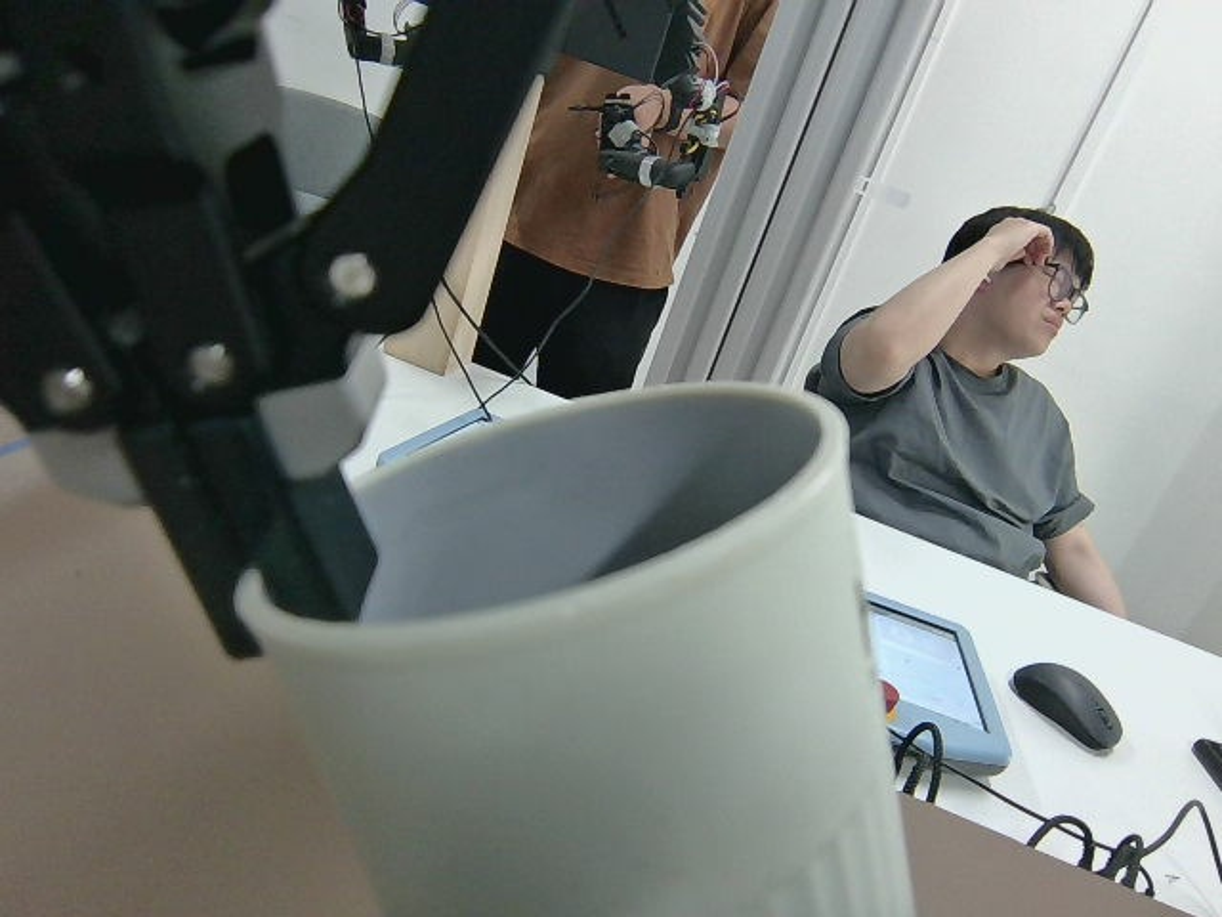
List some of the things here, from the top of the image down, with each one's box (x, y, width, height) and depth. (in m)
1. blue tablet device: [865, 592, 145, 182], 0.826 m
2. black computer mouse: [1010, 663, 113, 88], 0.871 m

